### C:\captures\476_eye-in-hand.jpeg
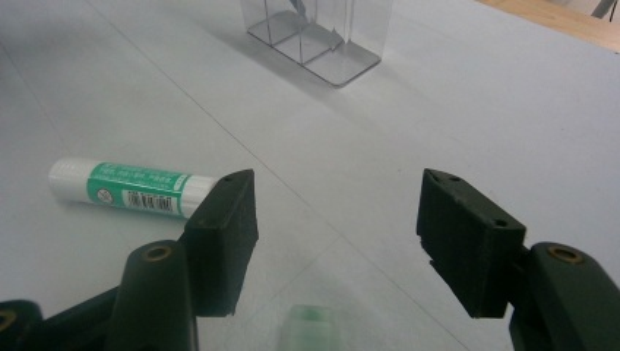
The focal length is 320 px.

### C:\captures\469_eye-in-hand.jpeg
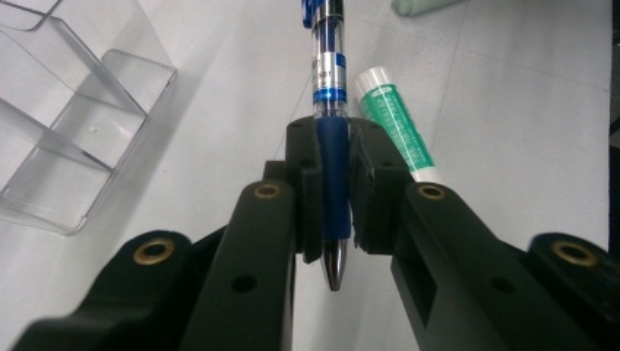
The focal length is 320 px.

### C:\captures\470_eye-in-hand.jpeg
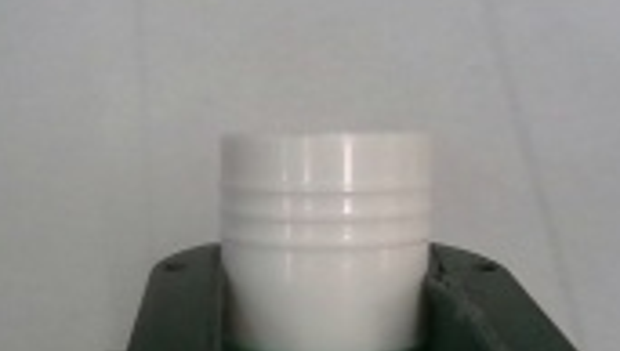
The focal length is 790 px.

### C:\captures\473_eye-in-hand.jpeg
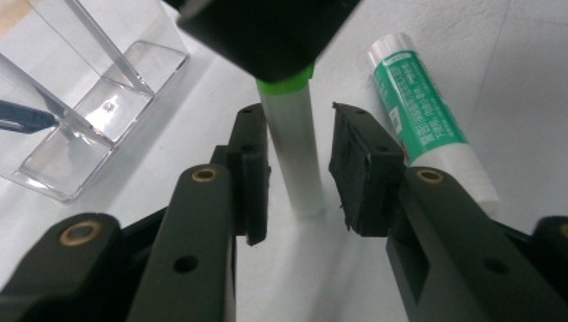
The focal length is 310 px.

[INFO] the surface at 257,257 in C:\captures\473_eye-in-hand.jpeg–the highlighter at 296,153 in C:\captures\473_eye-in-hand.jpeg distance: 2.6 in.
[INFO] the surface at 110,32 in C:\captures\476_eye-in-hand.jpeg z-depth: 12.3 in.
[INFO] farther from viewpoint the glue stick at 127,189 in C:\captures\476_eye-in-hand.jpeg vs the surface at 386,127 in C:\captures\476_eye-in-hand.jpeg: The surface at 386,127 in C:\captures\476_eye-in-hand.jpeg.
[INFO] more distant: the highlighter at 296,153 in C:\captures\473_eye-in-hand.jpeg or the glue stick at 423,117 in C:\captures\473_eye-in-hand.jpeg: The glue stick.
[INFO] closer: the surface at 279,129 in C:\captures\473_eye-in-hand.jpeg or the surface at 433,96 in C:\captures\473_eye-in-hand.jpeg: The surface at 279,129 in C:\captures\473_eye-in-hand.jpeg.
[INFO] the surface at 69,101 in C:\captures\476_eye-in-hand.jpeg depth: 9.9 in.
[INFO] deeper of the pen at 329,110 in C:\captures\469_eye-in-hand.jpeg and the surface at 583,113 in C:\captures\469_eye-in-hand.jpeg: The surface at 583,113 in C:\captures\469_eye-in-hand.jpeg.
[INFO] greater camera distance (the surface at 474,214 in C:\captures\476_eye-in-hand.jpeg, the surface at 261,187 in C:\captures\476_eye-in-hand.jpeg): The surface at 261,187 in C:\captures\476_eye-in-hand.jpeg.
